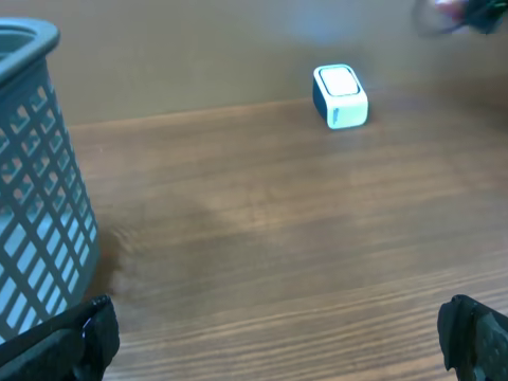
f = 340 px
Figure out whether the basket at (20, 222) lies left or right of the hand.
Pretty sure it's left.
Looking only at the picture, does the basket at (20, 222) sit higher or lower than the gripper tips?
In the picture, the basket at (20, 222) appears higher than the gripper tips.
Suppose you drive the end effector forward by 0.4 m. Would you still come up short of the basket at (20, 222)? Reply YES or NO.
NO
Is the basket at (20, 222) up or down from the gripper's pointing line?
Move the gripper down.
